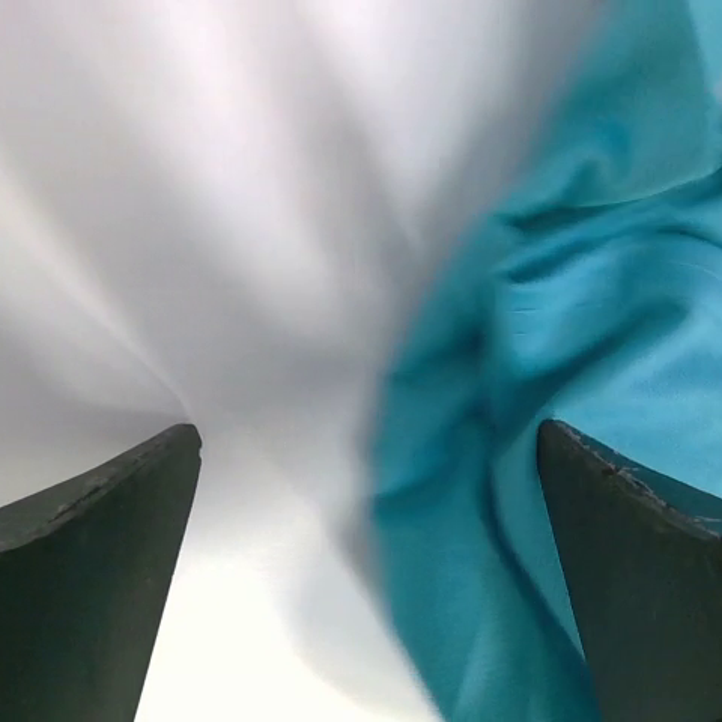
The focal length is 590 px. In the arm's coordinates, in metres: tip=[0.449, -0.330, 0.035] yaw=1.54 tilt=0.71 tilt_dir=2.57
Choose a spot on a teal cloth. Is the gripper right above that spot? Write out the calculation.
Teal cloth: pixel (649, 297)
Spot straight below the gripper: (335, 408)
Error right in the image: about 0.075 m
Error up in the image: about 0.032 m
Image right, in the arm's axes = (cos(yaw), sin(yaw)) = (cos(1.54), sin(1.54)) = (0.031, 1.000)
Image up, in the arm's axes = (-sin(yaw), cos(yaw)) = (-1.000, 0.031)
Move = error right * image right + error up * image up = 0.075 * (0.031, 1.000) + 0.032 * (-1.000, 0.031) = (-0.030, 0.076) m
Goal = tip + move = (0.449, -0.330) + (-0.030, 0.076) = (0.419, -0.254) m
Distance to move = sqrt((-0.030)^2 + 0.076^2) = 0.082 m
Lined up (within 0.02 m)? 0.082 >= 0.02, so no
